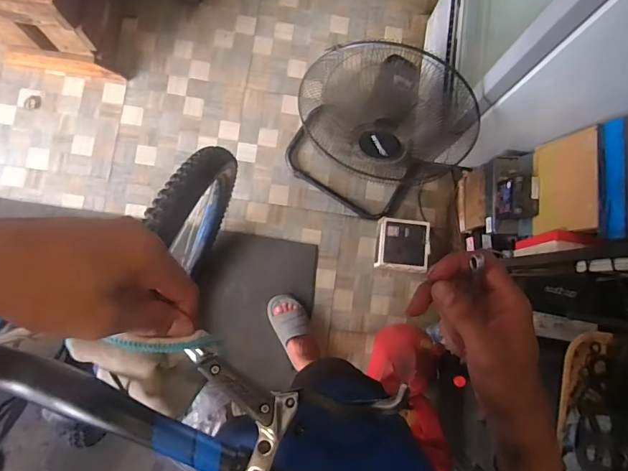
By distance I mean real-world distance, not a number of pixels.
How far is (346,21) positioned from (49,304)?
1.627m

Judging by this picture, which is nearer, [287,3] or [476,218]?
[476,218]

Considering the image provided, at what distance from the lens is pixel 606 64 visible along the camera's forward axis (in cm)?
100.4

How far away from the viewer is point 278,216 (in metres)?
1.524

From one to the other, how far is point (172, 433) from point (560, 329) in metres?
1.135

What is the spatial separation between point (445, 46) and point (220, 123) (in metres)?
0.791

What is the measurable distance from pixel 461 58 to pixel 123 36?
117.4cm

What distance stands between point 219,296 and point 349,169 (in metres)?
0.621

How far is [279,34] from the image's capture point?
1583mm

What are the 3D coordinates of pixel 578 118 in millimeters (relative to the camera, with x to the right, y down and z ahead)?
(709, -310, 1140)

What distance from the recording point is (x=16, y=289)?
216 millimetres

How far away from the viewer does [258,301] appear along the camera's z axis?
145.7cm

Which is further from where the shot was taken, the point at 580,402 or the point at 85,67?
the point at 85,67

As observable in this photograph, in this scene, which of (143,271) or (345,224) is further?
(345,224)

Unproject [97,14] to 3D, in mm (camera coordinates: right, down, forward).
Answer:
(-675, -689, 1384)

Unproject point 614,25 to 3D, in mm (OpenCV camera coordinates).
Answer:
(664, -462, 944)

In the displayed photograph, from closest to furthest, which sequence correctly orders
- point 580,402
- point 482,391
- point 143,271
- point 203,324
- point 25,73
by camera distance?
point 143,271 < point 482,391 < point 580,402 < point 203,324 < point 25,73

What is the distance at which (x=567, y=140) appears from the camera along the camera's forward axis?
1106 millimetres

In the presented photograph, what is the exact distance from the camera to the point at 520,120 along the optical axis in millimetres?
1229

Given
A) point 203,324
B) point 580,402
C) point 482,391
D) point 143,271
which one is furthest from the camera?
point 203,324

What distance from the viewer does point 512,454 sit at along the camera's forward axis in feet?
1.125

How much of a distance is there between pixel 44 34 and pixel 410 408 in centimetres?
156.6

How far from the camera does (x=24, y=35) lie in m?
1.352
